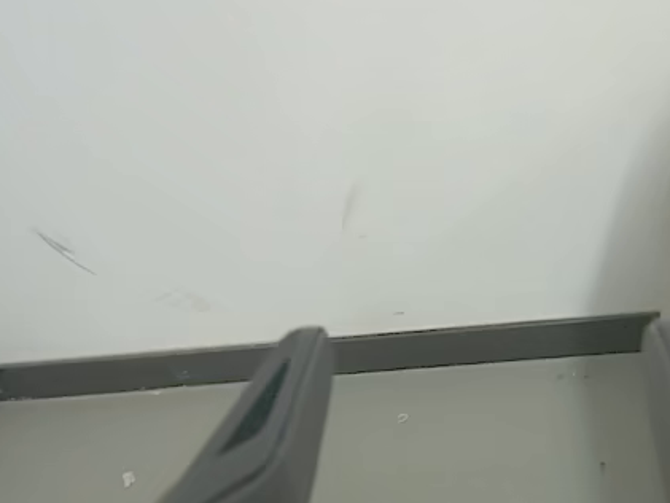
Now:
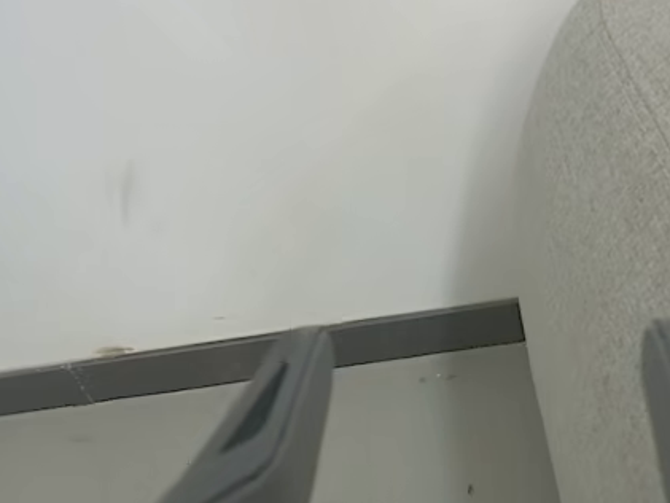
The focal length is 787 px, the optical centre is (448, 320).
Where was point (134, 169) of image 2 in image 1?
[358, 187]
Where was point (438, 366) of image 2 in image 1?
[573, 367]
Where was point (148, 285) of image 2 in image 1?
[350, 282]
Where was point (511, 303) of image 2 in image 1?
[651, 314]
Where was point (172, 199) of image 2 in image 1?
[382, 213]
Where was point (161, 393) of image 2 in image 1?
[343, 375]
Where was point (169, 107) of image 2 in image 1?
[394, 140]
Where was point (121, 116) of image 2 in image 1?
[357, 146]
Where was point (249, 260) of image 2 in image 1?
[433, 265]
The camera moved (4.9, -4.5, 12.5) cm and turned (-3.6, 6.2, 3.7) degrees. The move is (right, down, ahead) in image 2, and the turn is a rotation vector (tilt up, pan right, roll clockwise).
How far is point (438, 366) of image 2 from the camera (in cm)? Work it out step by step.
In image 1: (573, 367)
Lens distortion: small
With the camera's turn undone = (573, 367) rotated by (3.6, -6.2, -3.7) degrees = (488, 312)
Disparity in y = 312 - 366 = -54 px
Pixels from centre = 312 - 320 = -8 px
Depth = (focal length × move down - pixels from centre × move ahead) / disparity = (787 × (-4.5) - (-8) × 12.5) / (-54) = (-3541.5 - (-100)) / (-54) = -3441.5 / (-54) = 63.7 cm
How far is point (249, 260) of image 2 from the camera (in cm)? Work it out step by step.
In image 1: (433, 265)
Lens distortion: small
With the camera's turn undone = (433, 265) rotated by (3.6, -6.2, -3.7) degrees = (342, 218)
Disparity in x = 342 - 249 = 93 px
Pixels from centre = 342 - 448 = -106 px
Depth = (focal length × move right - pixels from centre × move ahead) / disparity = (787 × 4.9 - (-106) × 12.5) / 93 = (3856.3 - (-1325)) / 93 = 5181.3 / 93 = 55.7 cm
